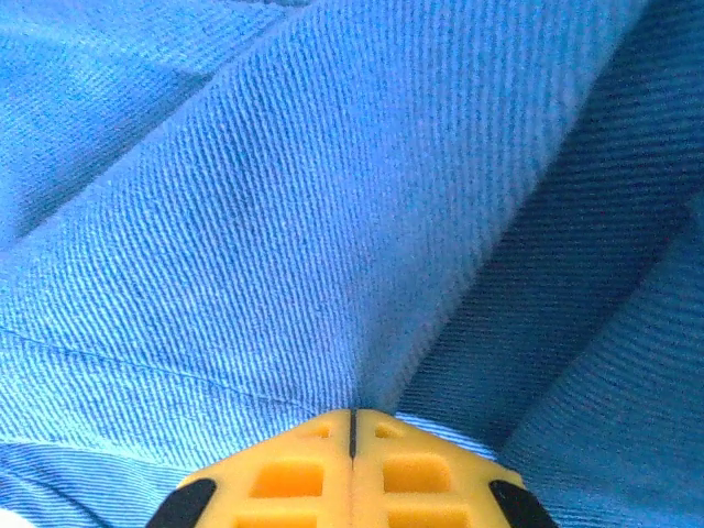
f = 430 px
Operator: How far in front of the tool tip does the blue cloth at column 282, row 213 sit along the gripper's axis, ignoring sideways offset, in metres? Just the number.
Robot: 0.016
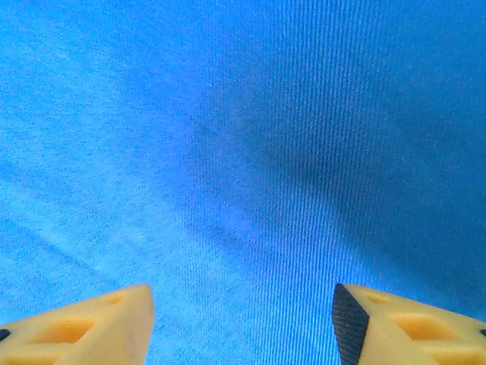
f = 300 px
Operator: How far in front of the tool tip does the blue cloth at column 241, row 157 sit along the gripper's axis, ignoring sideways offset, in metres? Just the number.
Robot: 0.040
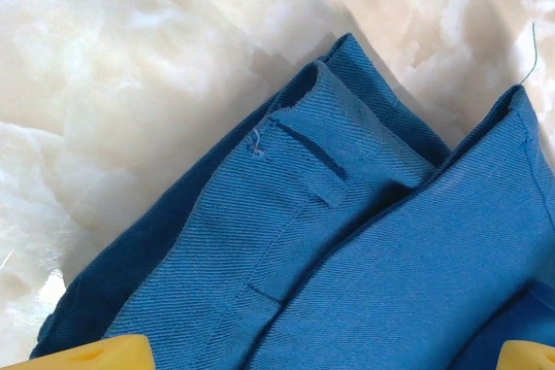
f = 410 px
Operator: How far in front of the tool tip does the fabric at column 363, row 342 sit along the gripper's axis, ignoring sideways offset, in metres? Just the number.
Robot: 0.101
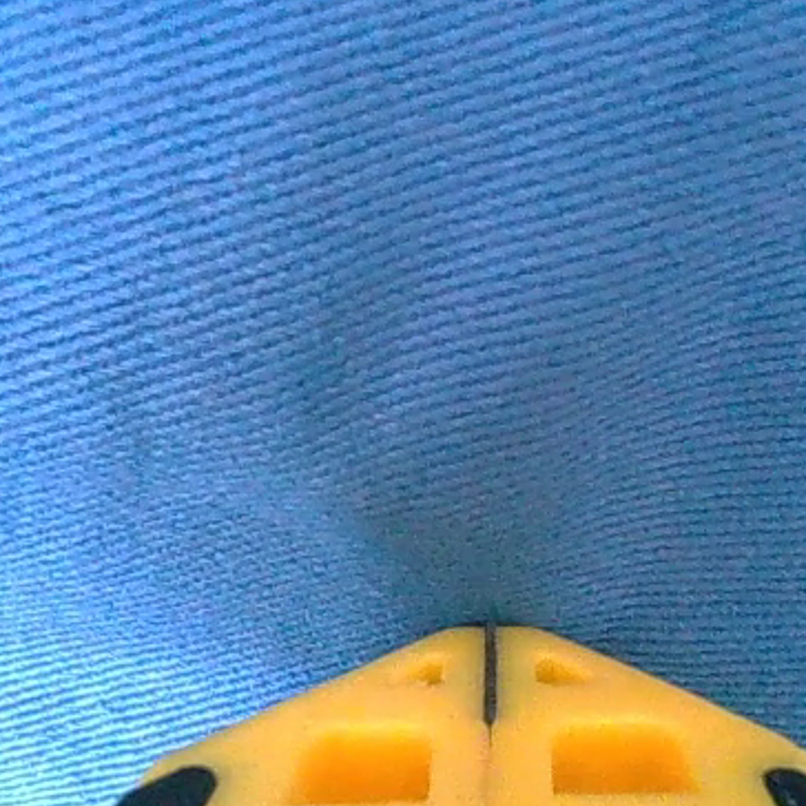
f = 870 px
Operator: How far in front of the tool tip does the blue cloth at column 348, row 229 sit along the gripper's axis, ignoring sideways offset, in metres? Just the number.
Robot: 0.006
